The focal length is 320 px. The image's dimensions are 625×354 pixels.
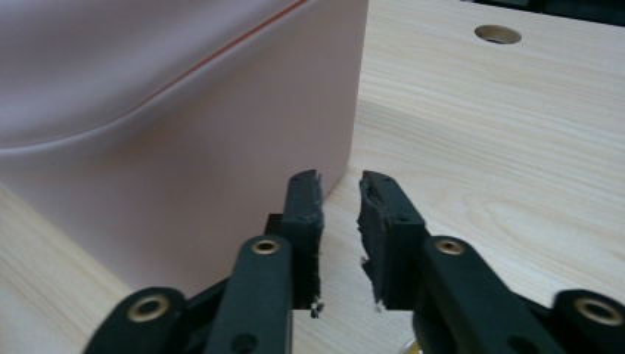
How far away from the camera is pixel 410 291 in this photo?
7.9 cm

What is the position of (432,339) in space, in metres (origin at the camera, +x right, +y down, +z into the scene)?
(0.026, 0.035, 0.068)

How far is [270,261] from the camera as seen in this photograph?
2.58 inches

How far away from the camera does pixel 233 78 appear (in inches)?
3.19

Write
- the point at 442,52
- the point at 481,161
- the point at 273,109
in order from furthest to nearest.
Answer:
the point at 442,52 → the point at 481,161 → the point at 273,109

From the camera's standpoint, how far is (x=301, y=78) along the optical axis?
12.0cm

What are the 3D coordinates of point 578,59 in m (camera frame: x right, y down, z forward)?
(0.268, -0.118, 0.320)

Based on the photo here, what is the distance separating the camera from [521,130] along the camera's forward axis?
250 millimetres

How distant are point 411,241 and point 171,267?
0.069 metres

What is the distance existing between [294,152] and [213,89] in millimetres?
73

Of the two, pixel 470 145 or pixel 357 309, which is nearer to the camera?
pixel 357 309

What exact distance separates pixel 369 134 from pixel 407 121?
36 millimetres

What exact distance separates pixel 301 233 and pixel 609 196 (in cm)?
23.4

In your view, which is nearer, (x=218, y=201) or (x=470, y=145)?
(x=218, y=201)

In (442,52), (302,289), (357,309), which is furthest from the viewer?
(442,52)

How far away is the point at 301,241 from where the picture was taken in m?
0.075

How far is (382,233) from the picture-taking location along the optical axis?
0.079 metres

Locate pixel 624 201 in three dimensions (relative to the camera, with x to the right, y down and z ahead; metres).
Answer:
(0.198, 0.016, 0.203)

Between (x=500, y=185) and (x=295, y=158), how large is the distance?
0.148 m

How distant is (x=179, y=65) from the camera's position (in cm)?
6.6

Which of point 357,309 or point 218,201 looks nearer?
point 218,201

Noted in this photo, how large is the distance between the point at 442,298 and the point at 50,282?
0.201 metres

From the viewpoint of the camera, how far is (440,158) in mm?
230
